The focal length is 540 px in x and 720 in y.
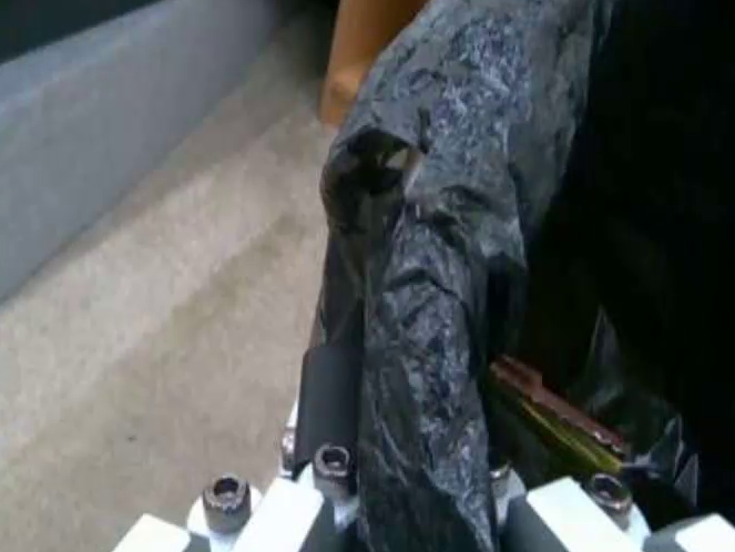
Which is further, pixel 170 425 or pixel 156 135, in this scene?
pixel 156 135

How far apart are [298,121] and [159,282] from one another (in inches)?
14.76

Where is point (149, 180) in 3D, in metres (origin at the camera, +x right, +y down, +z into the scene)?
(-0.308, -0.101, 0.751)

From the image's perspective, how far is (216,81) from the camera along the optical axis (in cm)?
86.0

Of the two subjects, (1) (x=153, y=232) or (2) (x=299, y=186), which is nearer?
(1) (x=153, y=232)

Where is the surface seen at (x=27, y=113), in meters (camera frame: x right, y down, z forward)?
(-0.334, -0.120, 0.516)

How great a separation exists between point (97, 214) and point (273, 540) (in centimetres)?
68.6

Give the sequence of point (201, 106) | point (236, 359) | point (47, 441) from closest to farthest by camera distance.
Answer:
point (47, 441), point (236, 359), point (201, 106)

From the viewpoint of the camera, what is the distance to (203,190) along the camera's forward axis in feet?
2.535

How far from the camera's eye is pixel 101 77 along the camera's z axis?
594 mm

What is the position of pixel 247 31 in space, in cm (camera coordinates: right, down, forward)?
(-20.1, -30.6, 91.5)

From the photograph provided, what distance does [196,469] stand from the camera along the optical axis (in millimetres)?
533

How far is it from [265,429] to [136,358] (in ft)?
0.512

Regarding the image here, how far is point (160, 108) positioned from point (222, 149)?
0.129 m

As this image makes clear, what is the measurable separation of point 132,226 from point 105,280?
0.264 ft

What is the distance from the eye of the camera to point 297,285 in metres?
0.719

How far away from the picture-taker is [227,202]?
2.536 feet

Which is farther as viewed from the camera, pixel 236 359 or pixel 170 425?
pixel 236 359

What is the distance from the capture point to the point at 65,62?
1.792 feet

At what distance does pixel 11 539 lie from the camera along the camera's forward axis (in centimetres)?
44.4

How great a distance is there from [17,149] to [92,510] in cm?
27.7

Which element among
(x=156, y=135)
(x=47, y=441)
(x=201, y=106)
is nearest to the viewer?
(x=47, y=441)

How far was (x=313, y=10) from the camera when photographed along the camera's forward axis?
119.5 cm
